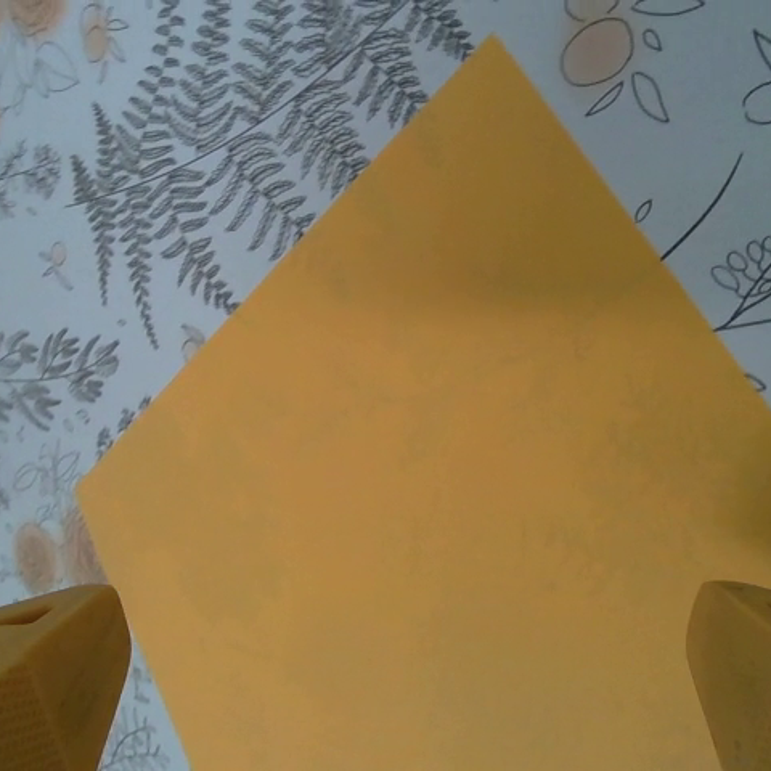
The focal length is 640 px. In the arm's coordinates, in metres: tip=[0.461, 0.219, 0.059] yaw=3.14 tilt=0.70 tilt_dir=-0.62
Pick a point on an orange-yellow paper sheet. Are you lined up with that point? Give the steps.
Orange-yellow paper sheet: pixel (412, 530)
Where the gripper would land if lowered straight down: (525, 539)
Error right in the image ≈ -0.027 m
Error up in the image ≈ -0.002 m
Image right, in the arm's axes = (cos(yaw), sin(yaw)) = (cos(3.14), sin(3.14)) = (-1.000, 0.002)
Image up, in the arm's axes = (-sin(yaw), cos(yaw)) = (-0.002, -1.000)
Move = error right * image right + error up * image up = -0.027 * (-1.000, 0.002) + (-0.002) * (-0.002, -1.000) = (0.027, 0.002) m
Goal = tip + move = (0.461, 0.219) + (0.027, 0.002) = (0.488, 0.221) m
Distance to move = sqrt(0.027^2 + 0.002^2) = 0.027 m
Lined up (within 0.02 m)? 0.027 >= 0.02, so no
